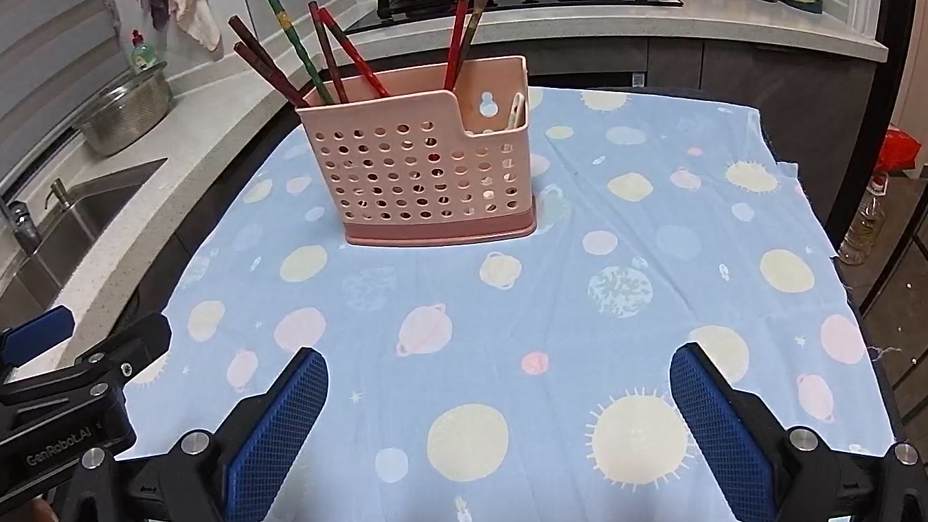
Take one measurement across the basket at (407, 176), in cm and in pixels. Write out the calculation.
Physical size ~ 16.1 cm
Edges: (409, 67), (425, 245)
Size in the image = sqrt((425 - 409)**2 + (245 - 67)**2) = 179 px
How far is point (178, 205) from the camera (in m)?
0.434
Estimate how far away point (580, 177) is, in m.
0.438
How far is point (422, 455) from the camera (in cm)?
24.1
